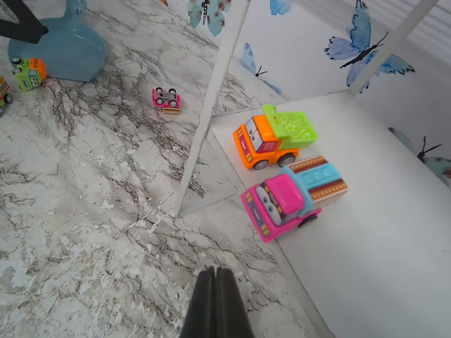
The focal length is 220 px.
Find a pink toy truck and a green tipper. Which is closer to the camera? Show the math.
Pink toy truck: pixel (166, 100), depth ≈ 37.5 cm
Green tipper: pixel (290, 125), depth ≈ 14.8 cm
Depths: 14.8 < 37.5
Answer: green tipper
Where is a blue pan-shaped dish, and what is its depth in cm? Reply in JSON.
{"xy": [71, 49], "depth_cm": 41.1}
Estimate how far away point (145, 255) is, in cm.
25.7
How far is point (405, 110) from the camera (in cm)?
37.7
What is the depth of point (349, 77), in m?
0.409
